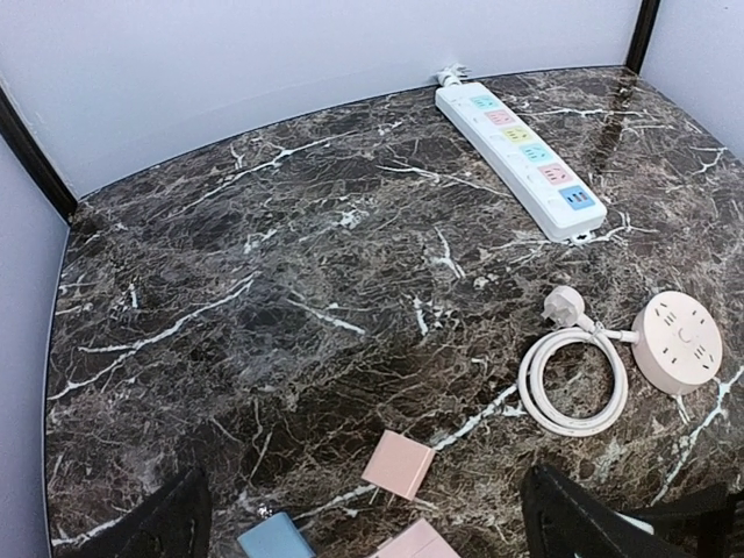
Seen from the wrist camera, the plug @ <564, 302> is offset from the fingertips by 0.17 metres to the right.
Relative to the gripper, the power strip @ <566, 209> is on the right.
